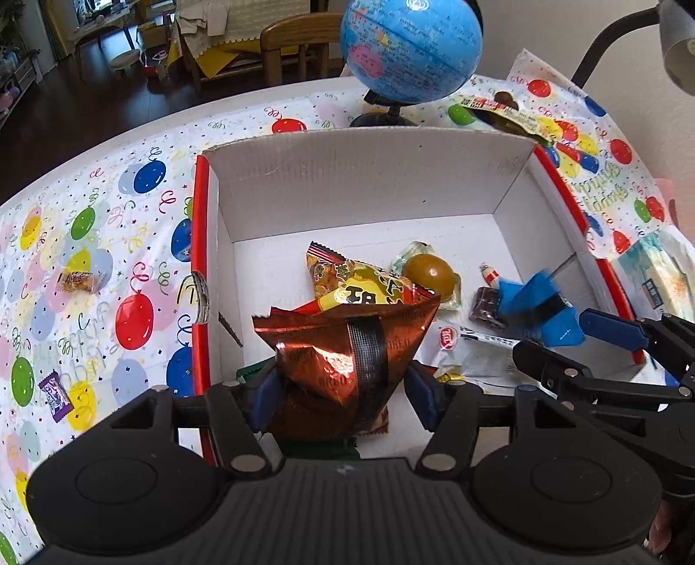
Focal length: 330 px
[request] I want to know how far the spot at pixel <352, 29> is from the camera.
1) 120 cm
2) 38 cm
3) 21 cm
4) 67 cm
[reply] 3
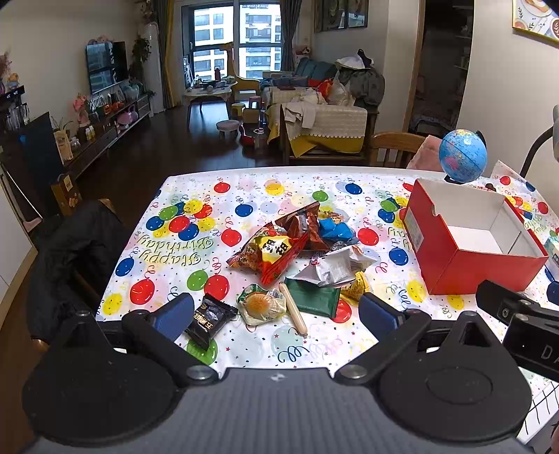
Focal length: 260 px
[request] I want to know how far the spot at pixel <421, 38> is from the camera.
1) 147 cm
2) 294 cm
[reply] 1
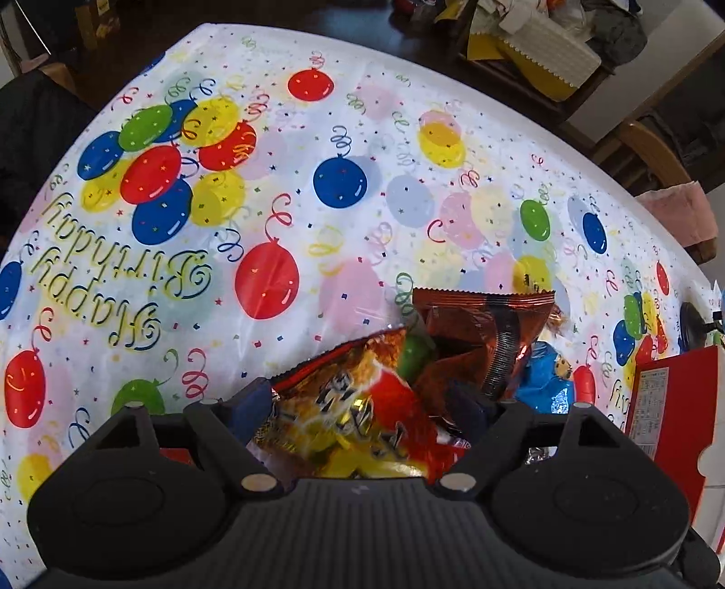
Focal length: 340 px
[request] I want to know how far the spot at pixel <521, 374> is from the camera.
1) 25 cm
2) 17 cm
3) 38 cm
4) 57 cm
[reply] 2
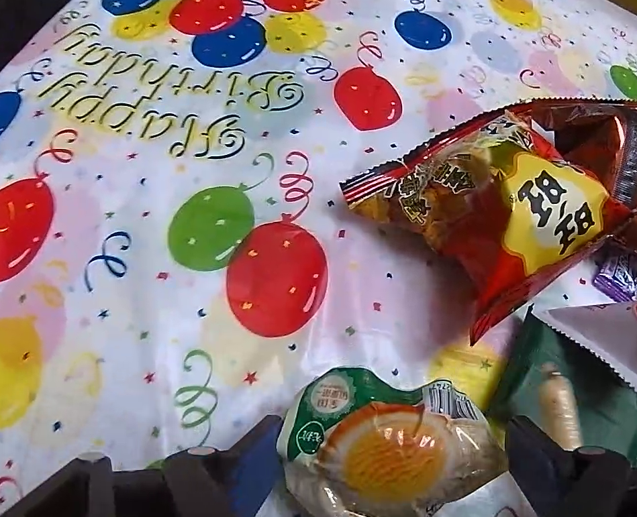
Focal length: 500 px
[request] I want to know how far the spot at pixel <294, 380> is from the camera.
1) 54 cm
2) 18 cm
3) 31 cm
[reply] 2
